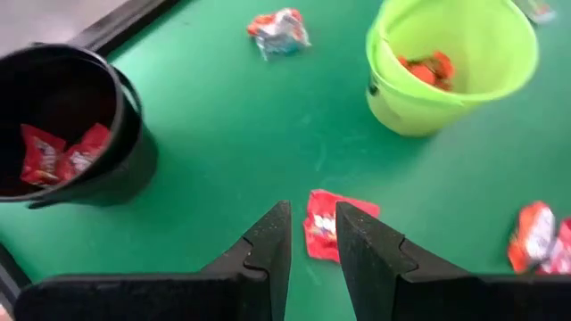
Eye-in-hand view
dist the surface at (236, 48) to the surface at (516, 96):
15 in
Euclidean the surface at (263, 246)–the surface at (542, 81):
19 in
the surface at (263, 246) camera distance:
3 in
farther one between the surface at (162, 246) and the surface at (236, 48):
The surface at (236, 48)
the surface at (335, 159) camera depth:
14 in
camera depth of the surface at (370, 42):
12 in
line length the surface at (162, 246) to the surface at (370, 42):
12 in
depth to the surface at (516, 96):
15 in
